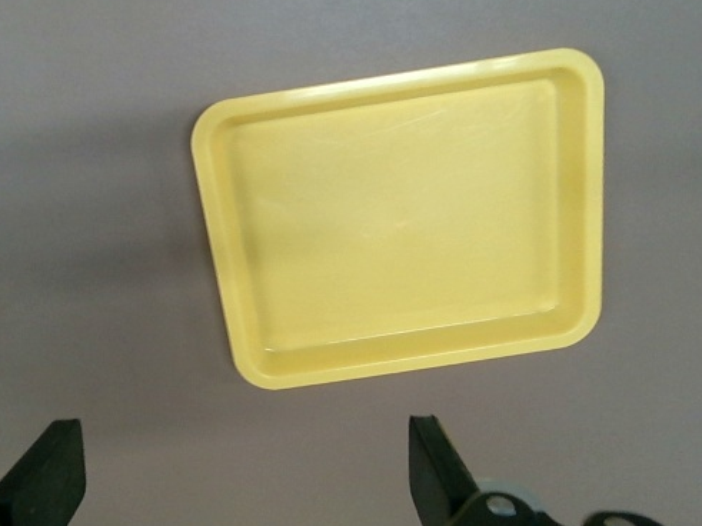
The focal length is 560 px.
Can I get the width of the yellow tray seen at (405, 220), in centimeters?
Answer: 33.4
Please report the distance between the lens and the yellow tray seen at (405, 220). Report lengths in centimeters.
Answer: 49.5
